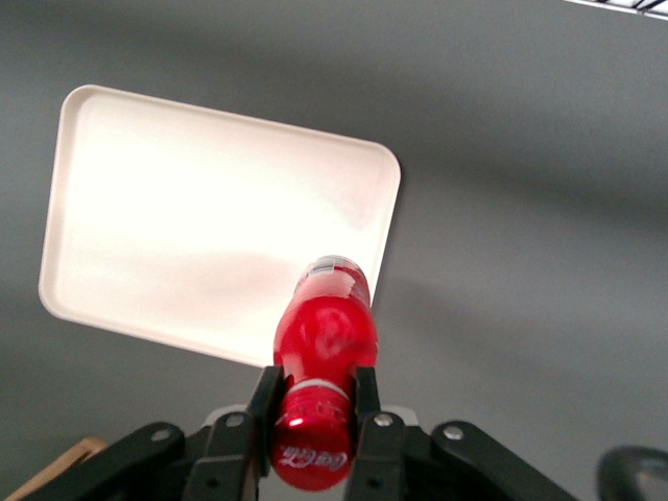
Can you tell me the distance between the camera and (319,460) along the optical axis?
4.63 inches

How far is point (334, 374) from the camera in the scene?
5.70 inches

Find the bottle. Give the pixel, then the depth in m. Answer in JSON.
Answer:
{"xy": [325, 330], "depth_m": 0.159}

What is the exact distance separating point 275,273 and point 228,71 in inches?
8.84

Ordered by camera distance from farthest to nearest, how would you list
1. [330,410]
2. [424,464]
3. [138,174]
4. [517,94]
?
[138,174]
[517,94]
[330,410]
[424,464]

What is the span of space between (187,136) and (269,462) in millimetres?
393

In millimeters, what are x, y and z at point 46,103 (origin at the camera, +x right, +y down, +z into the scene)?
(-327, -165, 445)

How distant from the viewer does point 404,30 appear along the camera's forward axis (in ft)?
1.361

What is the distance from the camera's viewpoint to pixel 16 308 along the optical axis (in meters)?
0.473

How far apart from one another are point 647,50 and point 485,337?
1.105 feet

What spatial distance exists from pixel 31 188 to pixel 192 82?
0.224 m

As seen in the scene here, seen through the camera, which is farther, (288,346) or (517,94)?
(517,94)

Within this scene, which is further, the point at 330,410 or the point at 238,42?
the point at 238,42

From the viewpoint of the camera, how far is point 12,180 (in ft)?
1.500

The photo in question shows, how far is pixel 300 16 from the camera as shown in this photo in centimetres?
41.9

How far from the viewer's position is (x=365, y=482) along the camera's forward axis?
77 millimetres

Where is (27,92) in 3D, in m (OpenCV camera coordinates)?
(-0.348, -0.178, 0.446)

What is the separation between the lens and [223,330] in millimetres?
460
